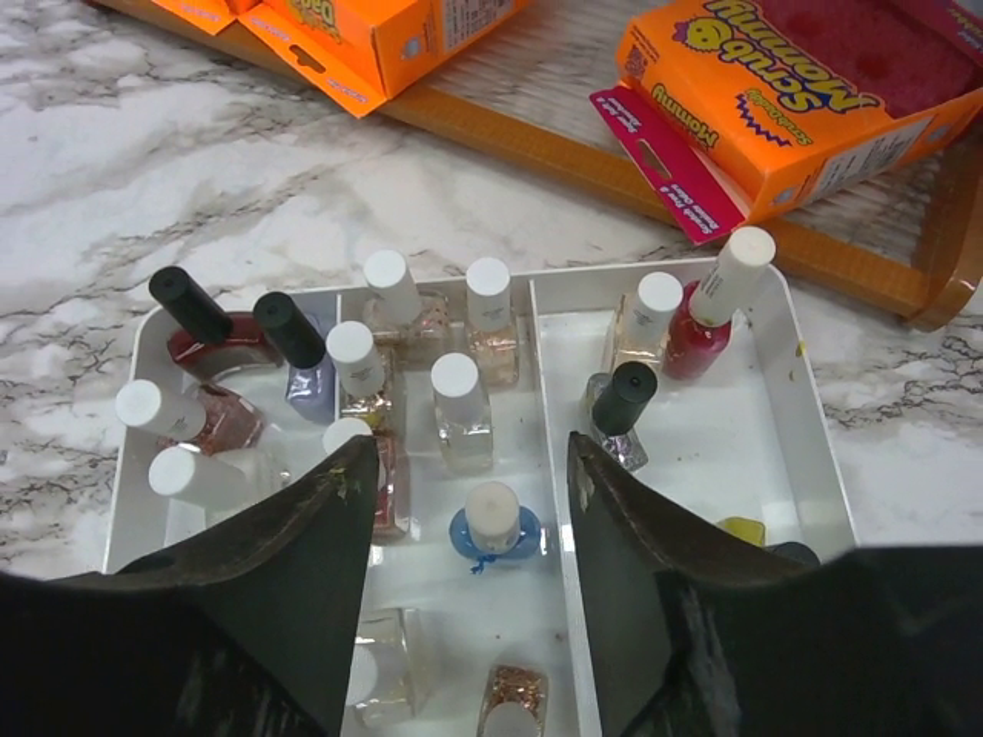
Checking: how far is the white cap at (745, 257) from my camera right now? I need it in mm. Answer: It's about 189 millimetres away.
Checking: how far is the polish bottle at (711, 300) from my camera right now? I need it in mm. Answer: It's about 213 millimetres away.
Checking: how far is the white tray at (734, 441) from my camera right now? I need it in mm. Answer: It's about 255 millimetres away.
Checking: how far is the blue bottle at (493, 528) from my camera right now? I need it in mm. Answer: It's about 161 millimetres away.
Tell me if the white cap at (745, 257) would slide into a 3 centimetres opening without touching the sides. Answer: Yes.
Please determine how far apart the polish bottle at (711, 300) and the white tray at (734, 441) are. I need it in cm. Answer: It comes to 7.4 centimetres.
